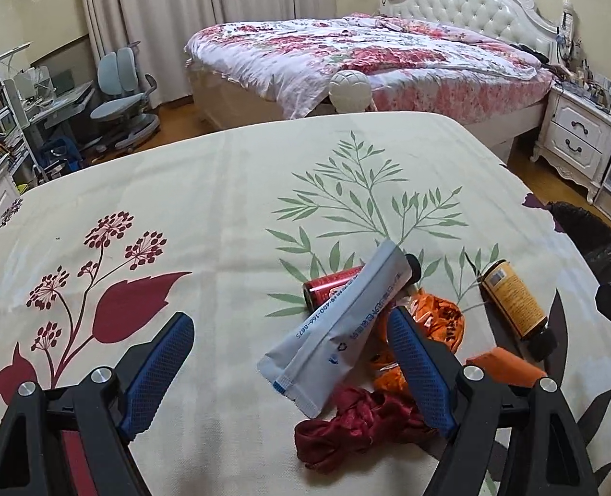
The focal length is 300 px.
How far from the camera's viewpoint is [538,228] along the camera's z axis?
217mm

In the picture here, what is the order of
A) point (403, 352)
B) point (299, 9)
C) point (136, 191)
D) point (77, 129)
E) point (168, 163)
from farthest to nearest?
point (299, 9) → point (77, 129) → point (168, 163) → point (136, 191) → point (403, 352)

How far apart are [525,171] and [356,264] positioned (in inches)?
72.67

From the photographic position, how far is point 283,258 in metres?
0.206

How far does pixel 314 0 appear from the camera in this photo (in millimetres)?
2308

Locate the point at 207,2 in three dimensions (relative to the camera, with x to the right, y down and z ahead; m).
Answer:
(-0.849, -2.227, 1.860)

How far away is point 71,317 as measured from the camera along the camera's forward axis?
0.568ft

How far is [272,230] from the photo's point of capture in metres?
0.227

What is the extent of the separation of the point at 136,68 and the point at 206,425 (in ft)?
8.488

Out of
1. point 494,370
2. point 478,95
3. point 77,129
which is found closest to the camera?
point 494,370

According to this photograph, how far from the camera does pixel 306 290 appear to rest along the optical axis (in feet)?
0.538

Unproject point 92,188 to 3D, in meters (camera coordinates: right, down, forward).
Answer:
(-0.276, -0.076, 0.305)

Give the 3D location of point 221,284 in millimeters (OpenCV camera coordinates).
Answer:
(-57, 25, 193)

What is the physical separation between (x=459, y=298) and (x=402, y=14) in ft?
9.912

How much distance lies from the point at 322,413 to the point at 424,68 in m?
0.891

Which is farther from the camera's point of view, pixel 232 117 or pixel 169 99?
pixel 169 99

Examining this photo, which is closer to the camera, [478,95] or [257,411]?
[257,411]

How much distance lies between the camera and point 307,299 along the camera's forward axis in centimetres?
16.6

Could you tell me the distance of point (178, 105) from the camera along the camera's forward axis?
7.905ft

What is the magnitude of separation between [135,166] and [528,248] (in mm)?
447

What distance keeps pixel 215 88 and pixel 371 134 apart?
143.1cm

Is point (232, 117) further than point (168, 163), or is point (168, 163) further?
point (232, 117)

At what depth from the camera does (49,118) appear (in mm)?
1232
